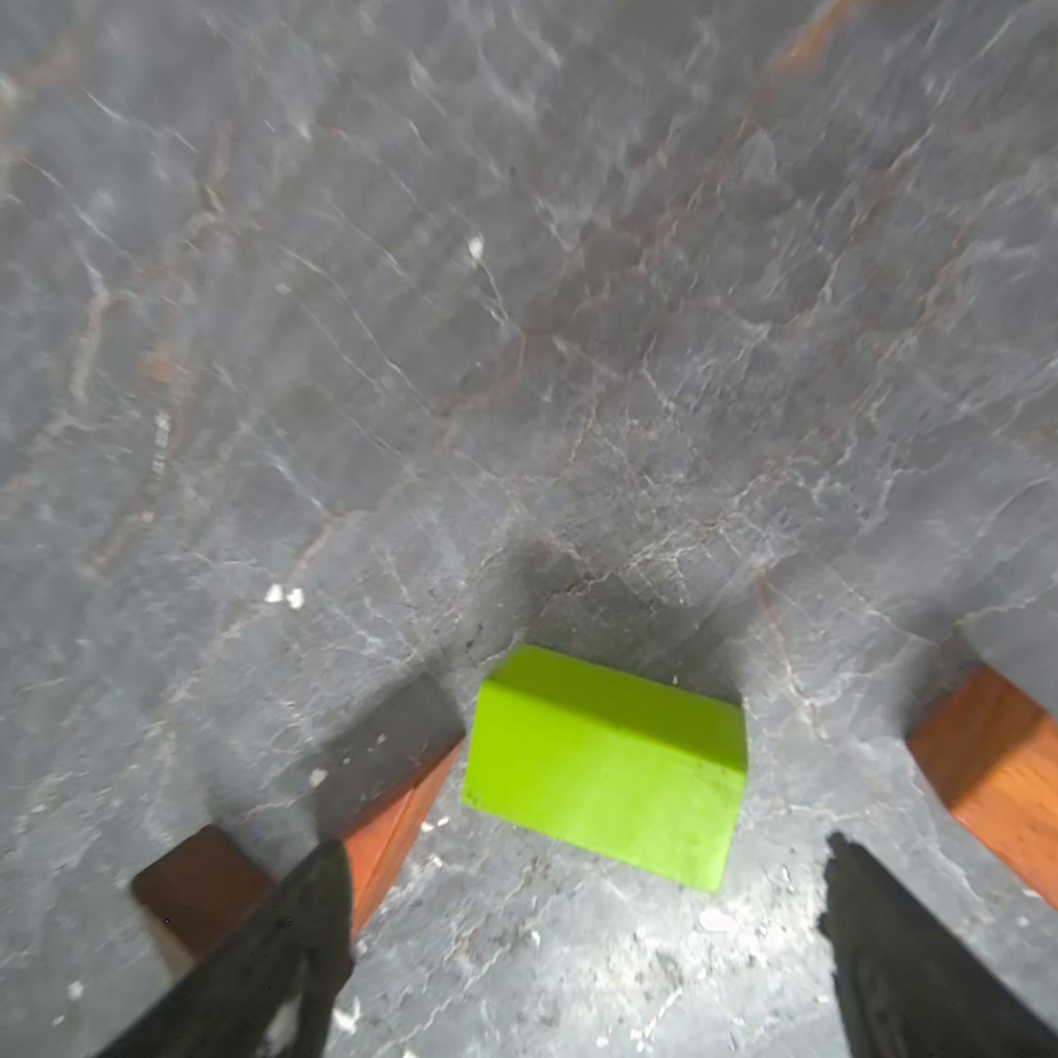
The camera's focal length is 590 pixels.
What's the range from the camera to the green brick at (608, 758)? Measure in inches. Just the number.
5.1

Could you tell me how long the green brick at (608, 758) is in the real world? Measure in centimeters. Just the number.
6.0

